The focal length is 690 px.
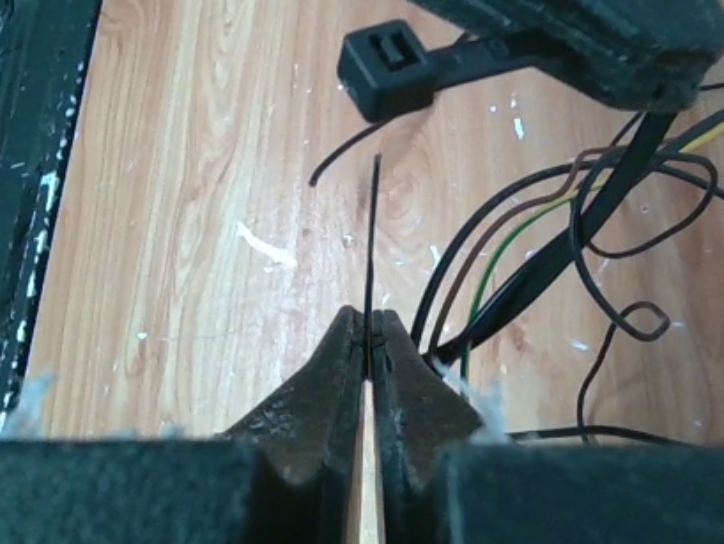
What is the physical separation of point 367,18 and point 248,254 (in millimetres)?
113

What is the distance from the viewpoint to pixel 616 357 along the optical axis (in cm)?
21.4

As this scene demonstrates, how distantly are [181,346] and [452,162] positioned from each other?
4.98 inches

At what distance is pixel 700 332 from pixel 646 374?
2.1 cm

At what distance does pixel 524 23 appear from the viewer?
0.08 metres

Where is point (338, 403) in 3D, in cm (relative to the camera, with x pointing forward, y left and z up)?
(9.4, 0.3, -1.8)

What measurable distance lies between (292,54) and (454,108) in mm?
83

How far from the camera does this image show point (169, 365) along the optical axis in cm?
27.1

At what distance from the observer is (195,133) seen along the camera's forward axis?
304mm

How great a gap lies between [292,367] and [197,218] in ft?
0.26

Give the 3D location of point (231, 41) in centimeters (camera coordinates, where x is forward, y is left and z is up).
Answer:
(31.5, 6.1, 10.7)

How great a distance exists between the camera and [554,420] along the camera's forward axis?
21.4cm

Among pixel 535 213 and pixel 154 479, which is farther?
pixel 535 213

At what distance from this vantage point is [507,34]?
8.1 centimetres

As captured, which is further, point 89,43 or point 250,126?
point 89,43

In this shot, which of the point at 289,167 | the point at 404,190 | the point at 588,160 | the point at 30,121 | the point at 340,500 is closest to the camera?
the point at 340,500

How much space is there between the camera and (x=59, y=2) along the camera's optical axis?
0.37 meters

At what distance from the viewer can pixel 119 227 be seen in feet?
0.99

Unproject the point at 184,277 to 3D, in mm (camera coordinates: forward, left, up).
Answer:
(282, 72, -2)

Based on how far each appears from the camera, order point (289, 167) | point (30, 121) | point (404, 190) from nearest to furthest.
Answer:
point (404, 190)
point (289, 167)
point (30, 121)

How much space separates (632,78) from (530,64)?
1.2cm

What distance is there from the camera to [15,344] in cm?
30.6

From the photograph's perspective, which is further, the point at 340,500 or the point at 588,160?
the point at 588,160
